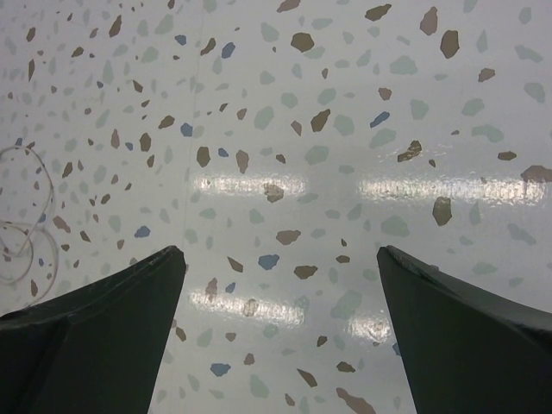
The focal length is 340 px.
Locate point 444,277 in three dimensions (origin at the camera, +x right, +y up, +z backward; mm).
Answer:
(50, -20, -104)

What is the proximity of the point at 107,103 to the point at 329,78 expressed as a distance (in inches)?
9.46

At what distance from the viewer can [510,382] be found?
0.212 feet

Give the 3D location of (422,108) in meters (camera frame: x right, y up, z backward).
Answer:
(0.101, 0.075, -0.244)

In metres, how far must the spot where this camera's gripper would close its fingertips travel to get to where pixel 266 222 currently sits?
0.13

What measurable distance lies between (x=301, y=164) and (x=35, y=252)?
327 millimetres

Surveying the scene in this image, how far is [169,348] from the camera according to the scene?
1.011ft

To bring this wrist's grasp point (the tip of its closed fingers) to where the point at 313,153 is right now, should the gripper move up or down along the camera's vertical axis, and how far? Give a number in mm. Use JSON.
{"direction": "up", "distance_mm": 65}

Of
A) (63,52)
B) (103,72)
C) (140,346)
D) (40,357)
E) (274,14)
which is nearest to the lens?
(40,357)

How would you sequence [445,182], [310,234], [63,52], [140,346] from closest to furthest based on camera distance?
[140,346]
[445,182]
[310,234]
[63,52]

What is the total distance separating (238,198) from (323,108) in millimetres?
103

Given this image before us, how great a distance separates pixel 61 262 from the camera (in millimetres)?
366

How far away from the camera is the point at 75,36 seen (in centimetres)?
38.2

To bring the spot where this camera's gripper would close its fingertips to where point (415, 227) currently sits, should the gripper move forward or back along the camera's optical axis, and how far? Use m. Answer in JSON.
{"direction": "forward", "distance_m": 0.091}

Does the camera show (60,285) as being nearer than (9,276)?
Yes

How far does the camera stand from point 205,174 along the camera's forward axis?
306mm

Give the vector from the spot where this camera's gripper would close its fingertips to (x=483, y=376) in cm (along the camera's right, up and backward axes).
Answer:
(4.5, -1.8, 7.7)

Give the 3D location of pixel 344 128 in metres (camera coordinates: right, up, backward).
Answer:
(0.048, 0.065, -0.263)

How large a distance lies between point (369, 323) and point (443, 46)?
0.21 m

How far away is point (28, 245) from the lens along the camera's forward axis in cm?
38.8

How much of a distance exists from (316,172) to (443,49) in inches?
4.97

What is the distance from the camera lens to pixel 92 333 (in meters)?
0.08

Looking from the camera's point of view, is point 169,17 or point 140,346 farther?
point 169,17

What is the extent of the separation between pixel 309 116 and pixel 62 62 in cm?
31.3

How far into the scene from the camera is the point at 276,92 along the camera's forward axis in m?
0.29

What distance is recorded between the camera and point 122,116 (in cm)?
34.8

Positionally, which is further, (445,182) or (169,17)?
(169,17)
